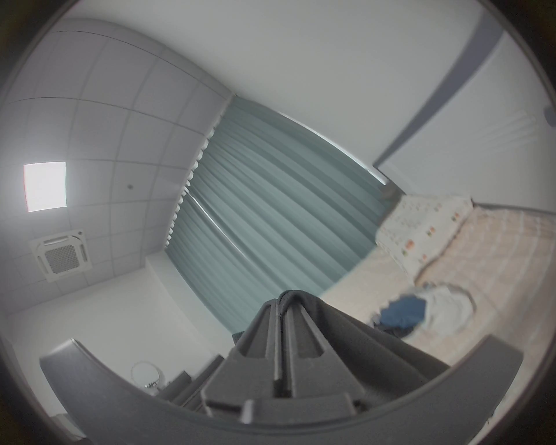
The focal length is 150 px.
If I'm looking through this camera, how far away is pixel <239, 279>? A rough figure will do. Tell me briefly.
The range from the camera to pixel <239, 279> is 2.1 m.

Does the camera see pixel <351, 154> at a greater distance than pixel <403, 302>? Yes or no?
yes

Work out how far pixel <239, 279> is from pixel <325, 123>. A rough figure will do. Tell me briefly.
The distance separating pixel <239, 279> and pixel <325, 123> is roughly 2.1 m.

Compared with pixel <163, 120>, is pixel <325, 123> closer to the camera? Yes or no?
yes

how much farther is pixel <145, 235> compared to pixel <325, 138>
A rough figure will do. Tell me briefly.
Compared with pixel <325, 138>, pixel <145, 235> is farther from the lens by 0.8 m.

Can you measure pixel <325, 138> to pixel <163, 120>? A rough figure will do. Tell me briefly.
The direct distance between pixel <325, 138> and pixel <163, 120> works out to 1.9 m.

